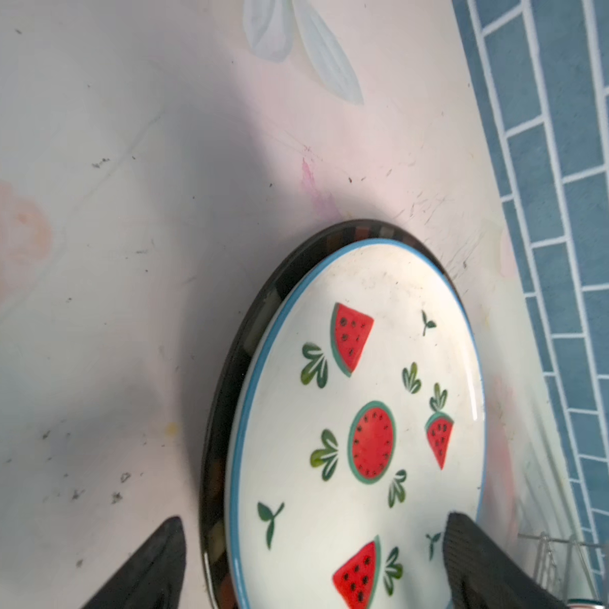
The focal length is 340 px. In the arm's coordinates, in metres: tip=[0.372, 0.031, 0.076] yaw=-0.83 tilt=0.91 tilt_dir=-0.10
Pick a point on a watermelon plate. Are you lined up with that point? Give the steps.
Watermelon plate: pixel (378, 379)
Spot straight below the gripper: (245, 498)
Error right in the picture: about 0.100 m
Error up in the picture: about 0.034 m
Picture right, in the arm's axes = (cos(yaw), sin(yaw)) = (cos(-0.83), sin(-0.83)) = (0.675, -0.738)
Picture up, in the arm's axes = (-sin(yaw), cos(yaw)) = (0.738, 0.675)
Move = error right * picture right + error up * picture up = 0.100 * (0.675, -0.738) + 0.034 * (0.738, 0.675) = (0.093, -0.051) m
New position = tip + move = (0.372, 0.031) + (0.093, -0.051) = (0.465, -0.020) m
Distance to move = sqrt(0.093^2 + (-0.051)^2) = 0.106 m
Lined up (within 0.02 m)? 0.106 >= 0.02, so no
